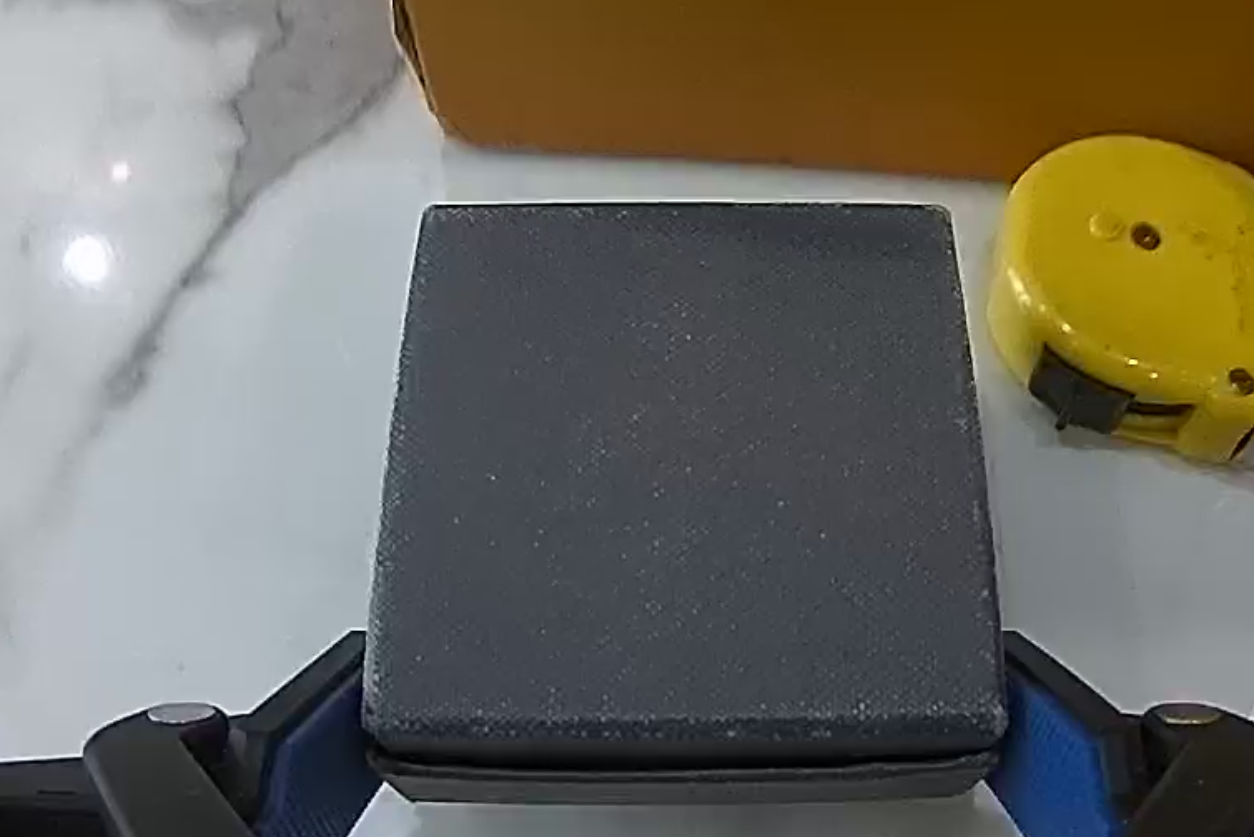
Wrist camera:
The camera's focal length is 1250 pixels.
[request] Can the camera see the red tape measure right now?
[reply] No
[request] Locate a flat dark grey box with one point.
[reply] (687, 483)
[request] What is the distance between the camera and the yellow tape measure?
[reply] 18.6 cm
